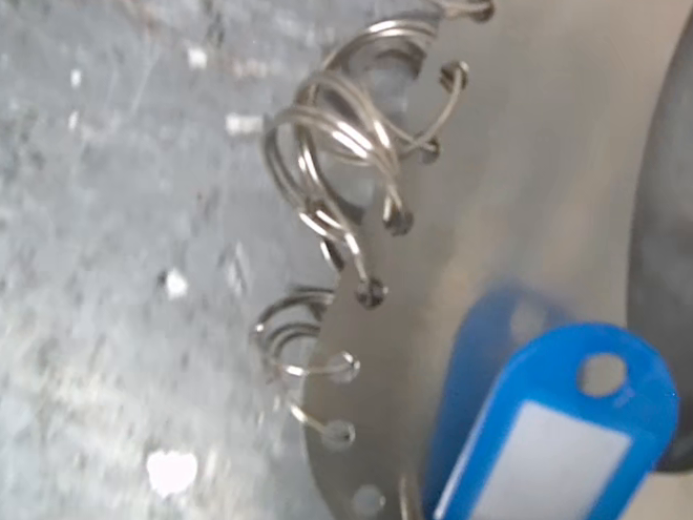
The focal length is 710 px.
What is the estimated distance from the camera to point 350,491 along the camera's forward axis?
0.343 feet

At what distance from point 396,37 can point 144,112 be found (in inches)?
1.61

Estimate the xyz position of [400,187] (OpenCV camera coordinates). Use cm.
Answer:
(0.8, -1.0, 10.2)

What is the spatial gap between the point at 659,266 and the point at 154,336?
0.080m

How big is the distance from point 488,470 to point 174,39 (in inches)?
2.98

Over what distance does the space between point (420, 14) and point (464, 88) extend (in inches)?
0.56

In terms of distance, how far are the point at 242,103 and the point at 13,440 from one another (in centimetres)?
6.2

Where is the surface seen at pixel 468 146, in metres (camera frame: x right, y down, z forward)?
(0.018, -0.016, 0.102)

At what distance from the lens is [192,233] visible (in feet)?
0.378

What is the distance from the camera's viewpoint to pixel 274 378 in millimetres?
116

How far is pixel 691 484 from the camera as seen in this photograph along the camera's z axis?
106mm

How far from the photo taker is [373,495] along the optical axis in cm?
10.5

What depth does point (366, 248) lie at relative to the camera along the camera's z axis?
0.101 meters

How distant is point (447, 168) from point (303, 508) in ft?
0.183

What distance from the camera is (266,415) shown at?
11.7 centimetres

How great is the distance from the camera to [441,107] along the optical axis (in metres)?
0.103

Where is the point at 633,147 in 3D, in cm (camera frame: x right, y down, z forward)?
(4.3, -1.6, 10.1)

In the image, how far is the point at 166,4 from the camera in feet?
0.366
